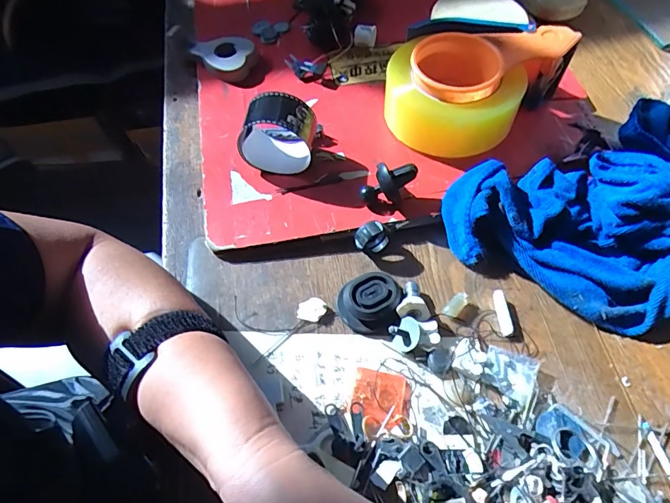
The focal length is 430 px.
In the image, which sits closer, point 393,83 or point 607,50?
point 393,83

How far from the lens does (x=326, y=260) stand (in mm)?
353

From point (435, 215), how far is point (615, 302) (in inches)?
5.78

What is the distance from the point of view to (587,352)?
31.3cm

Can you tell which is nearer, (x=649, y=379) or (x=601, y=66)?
(x=649, y=379)

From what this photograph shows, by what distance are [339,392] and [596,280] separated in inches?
8.14

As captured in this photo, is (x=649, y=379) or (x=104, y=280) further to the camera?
(x=649, y=379)

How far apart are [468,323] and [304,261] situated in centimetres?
13.7

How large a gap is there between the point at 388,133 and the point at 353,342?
204 mm

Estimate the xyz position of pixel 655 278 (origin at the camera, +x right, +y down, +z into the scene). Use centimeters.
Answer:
(23.8, 2.0, 31.8)

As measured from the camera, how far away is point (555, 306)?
332 mm

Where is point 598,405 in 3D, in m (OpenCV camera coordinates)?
(0.181, 0.105, 0.293)

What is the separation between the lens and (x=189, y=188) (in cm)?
38.8

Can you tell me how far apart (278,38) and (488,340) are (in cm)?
40.0

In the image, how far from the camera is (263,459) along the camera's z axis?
191mm

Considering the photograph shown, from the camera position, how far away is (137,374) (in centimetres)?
23.2

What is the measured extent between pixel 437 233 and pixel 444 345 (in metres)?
0.099

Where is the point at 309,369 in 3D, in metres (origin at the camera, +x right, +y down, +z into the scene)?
(-0.018, 0.085, 0.307)

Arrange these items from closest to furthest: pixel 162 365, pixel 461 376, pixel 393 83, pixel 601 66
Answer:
pixel 162 365
pixel 461 376
pixel 393 83
pixel 601 66

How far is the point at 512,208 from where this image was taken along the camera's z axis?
324 millimetres

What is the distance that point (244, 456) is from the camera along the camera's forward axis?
0.632 ft

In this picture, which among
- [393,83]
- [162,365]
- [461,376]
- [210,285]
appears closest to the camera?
[162,365]

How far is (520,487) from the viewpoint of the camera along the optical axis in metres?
0.260
